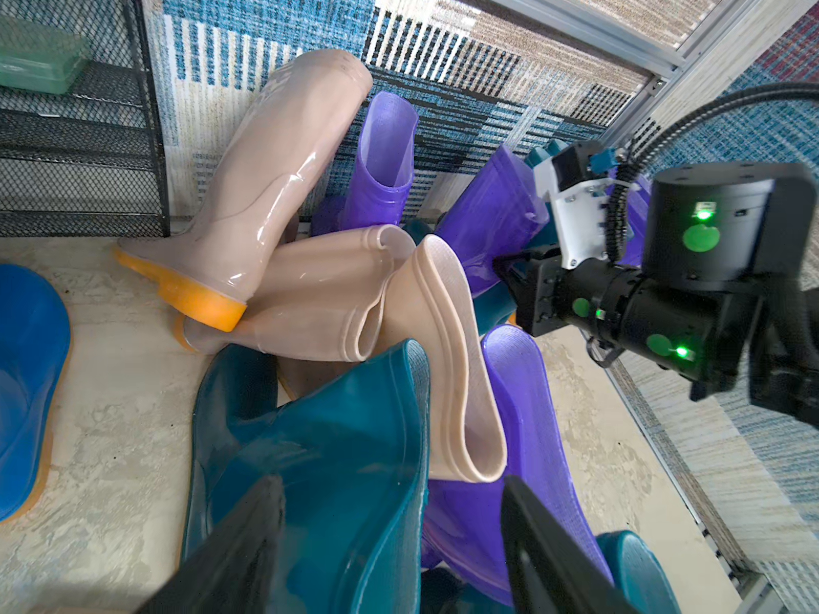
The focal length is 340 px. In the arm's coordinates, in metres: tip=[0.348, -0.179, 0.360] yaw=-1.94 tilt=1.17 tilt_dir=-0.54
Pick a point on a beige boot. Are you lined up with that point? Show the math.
Beige boot: pixel (313, 316)
Spot straight below the gripper: (269, 563)
Error right in the picture ≈ -0.015 m, ignoring height (the point only appears right of the landing spot because of the viewpoint)
Error up in the picture ≈ 0.152 m
Picture right, in the arm's axes = (cos(yaw), sin(yaw)) = (cos(-1.94), sin(-1.94)) = (-0.361, -0.933)
Picture up, in the arm's axes = (-sin(yaw), cos(yaw)) = (0.933, -0.361)
Move = error right · picture right + error up · picture up = -0.015 · (-0.361, -0.933) + 0.152 · (0.933, -0.361) = (0.147, -0.041) m
New position = tip + move = (0.348, -0.179) + (0.147, -0.041) = (0.495, -0.220) m
Length of the move = √(0.147² + (-0.041)²) = 0.153 m
Lined up (within 0.02 m)? 0.153 ≥ 0.02, so no
